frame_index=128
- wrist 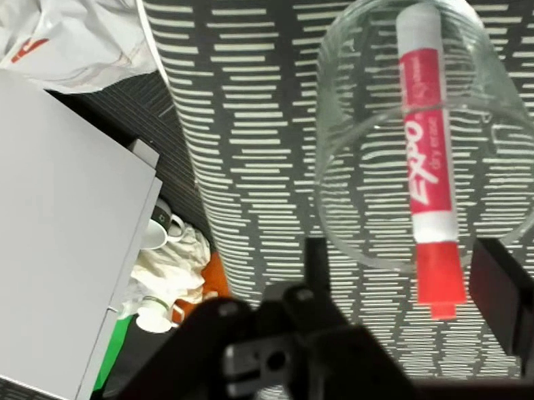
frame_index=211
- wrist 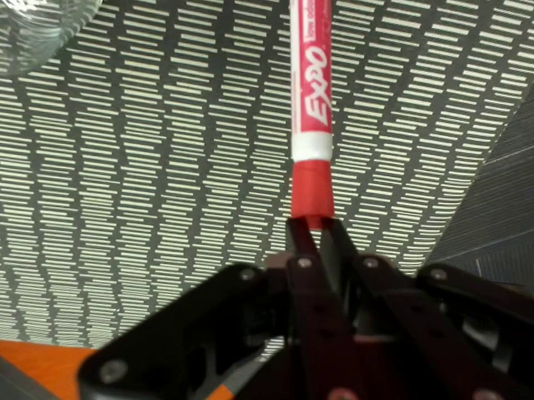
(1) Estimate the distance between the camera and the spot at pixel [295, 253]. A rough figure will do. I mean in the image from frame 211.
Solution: Somewhere near 5 in.
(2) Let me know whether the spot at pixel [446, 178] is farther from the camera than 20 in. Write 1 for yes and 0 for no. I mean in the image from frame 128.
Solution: 0
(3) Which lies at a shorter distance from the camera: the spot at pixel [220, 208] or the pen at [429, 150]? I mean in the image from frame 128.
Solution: It's the pen at [429, 150].
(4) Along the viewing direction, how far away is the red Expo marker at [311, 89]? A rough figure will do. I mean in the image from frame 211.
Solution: The camera is 7 in from the red Expo marker at [311, 89].
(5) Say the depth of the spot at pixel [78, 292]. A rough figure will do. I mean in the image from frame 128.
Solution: 29 in, roughly.
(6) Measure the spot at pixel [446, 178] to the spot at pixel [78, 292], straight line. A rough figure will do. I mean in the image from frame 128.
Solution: Around 26 in.
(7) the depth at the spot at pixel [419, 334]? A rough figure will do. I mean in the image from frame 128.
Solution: It's about 15 in away.
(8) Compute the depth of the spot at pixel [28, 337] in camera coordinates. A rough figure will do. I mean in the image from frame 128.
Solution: About 26 in.
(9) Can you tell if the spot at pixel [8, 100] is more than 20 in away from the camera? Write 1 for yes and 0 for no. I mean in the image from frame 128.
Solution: 1
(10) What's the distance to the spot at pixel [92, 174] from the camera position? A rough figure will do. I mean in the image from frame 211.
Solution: 13 in.
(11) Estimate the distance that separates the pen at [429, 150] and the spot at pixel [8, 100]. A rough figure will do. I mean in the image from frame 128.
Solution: I'd say 30 in.
